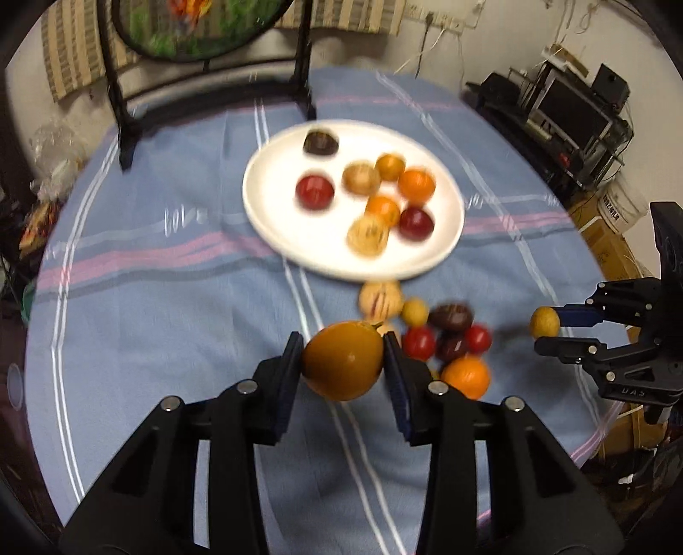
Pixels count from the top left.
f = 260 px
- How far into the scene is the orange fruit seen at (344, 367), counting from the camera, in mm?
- About 100 mm from the camera.
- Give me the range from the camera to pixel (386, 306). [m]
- Somewhere near 0.218 m.
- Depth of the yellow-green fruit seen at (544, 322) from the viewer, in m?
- 0.147 m.
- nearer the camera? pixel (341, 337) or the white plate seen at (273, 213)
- Pixel (341, 337) is in front.
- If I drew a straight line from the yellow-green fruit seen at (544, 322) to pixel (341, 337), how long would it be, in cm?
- That's roughly 15.5 cm.
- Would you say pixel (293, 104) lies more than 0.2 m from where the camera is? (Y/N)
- Y
